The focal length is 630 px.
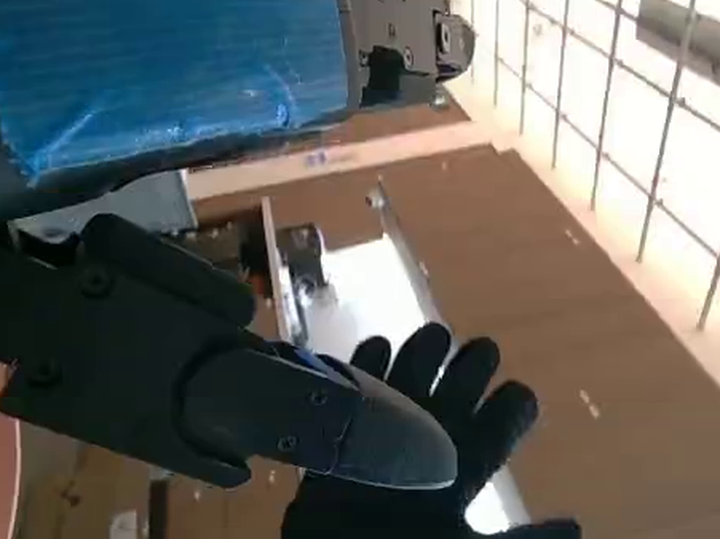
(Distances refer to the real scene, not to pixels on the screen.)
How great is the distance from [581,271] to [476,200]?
78.3 cm

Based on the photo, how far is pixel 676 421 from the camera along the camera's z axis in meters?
2.418

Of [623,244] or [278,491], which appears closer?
[278,491]

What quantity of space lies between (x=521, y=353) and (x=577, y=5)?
232.6cm

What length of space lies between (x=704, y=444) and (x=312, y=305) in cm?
184.0

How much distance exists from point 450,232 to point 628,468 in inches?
60.15

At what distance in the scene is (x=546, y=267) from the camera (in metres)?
3.135

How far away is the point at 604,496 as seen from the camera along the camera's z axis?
7.225 feet

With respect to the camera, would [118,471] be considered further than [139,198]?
Yes

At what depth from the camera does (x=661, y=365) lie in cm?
262.5

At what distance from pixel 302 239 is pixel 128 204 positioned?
217.3 cm

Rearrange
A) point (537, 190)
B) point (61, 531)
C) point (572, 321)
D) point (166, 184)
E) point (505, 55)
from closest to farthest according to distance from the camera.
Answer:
point (166, 184), point (61, 531), point (572, 321), point (537, 190), point (505, 55)

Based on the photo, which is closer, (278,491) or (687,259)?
(278,491)

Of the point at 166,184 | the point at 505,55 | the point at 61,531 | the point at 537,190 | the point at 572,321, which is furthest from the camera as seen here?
the point at 505,55

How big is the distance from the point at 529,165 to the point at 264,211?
1668mm

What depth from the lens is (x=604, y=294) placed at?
2.966 m

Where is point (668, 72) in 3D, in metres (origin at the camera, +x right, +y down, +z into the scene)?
(1.601, -1.025, 3.189)

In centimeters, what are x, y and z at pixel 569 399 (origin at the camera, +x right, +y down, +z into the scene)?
(83.9, 52.1, 252.1)

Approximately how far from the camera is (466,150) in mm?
4046

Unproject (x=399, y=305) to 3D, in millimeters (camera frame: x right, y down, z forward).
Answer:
(204, 181, 3211)

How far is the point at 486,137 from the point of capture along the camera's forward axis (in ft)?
14.186

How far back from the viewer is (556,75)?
412.2 cm

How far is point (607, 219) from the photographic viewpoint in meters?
3.606
